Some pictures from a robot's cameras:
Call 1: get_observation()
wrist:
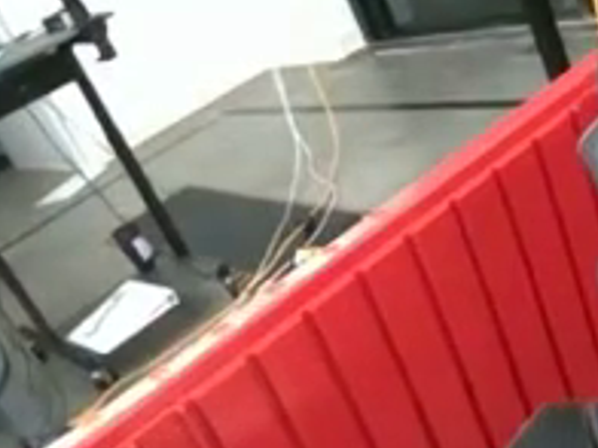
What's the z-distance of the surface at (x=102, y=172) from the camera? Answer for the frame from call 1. It's about 468 centimetres away.
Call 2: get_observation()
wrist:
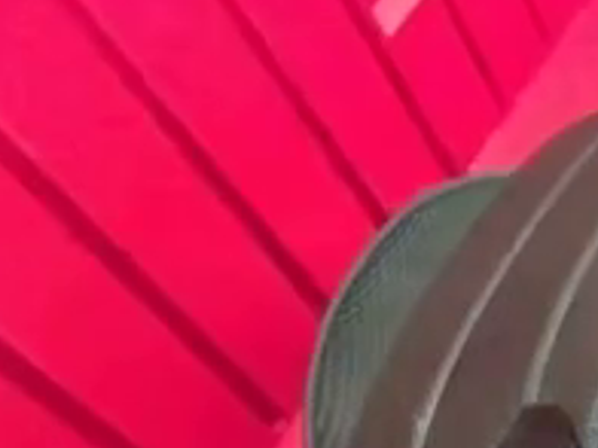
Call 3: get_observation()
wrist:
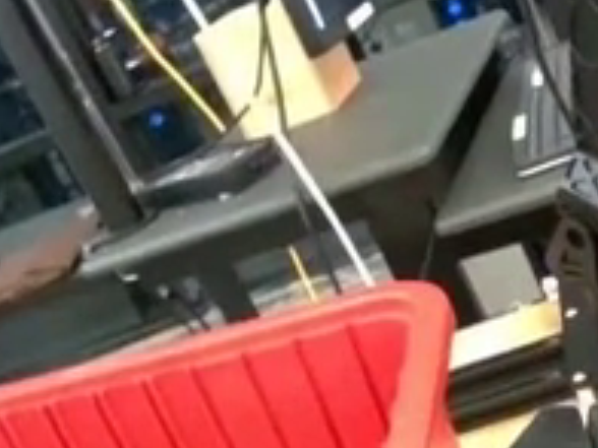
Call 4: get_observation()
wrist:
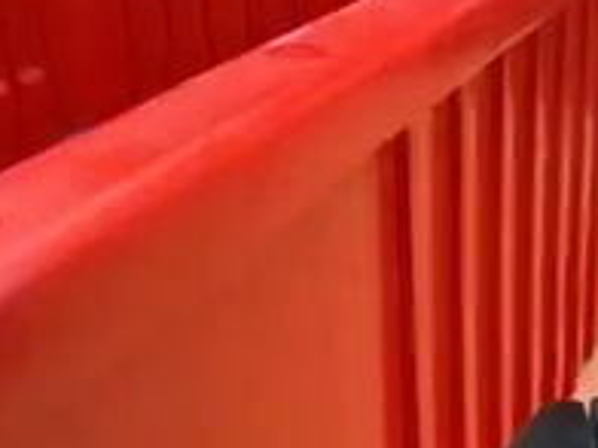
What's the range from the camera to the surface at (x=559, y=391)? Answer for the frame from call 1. Roughly 56 centimetres.
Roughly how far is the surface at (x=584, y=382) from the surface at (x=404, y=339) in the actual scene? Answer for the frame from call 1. I'd say 15 centimetres.
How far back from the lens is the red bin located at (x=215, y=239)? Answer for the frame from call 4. Maybe 11 centimetres.
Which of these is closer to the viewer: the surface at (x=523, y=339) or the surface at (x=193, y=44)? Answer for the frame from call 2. The surface at (x=523, y=339) is closer to the camera.
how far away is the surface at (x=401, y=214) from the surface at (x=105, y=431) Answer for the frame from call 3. approx 51 centimetres
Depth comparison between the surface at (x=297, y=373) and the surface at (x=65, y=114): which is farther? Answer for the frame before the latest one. The surface at (x=65, y=114) is the farther one.
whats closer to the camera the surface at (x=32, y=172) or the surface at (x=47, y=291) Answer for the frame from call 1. The surface at (x=47, y=291) is closer to the camera.
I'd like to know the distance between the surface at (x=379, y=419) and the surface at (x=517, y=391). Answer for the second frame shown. Straight line: 4 centimetres.
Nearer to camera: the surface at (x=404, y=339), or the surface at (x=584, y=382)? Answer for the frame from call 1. The surface at (x=404, y=339) is nearer.
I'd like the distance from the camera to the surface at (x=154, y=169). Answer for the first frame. Its depth is about 474 centimetres.
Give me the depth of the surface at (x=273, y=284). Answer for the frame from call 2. Its depth is about 27 centimetres.
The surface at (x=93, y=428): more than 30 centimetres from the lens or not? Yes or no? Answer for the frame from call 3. yes
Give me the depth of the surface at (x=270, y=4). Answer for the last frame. Roughly 63 centimetres from the viewpoint.
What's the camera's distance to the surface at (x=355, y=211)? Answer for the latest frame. About 16 centimetres.
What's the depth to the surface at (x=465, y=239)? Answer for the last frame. It's 21 centimetres away.
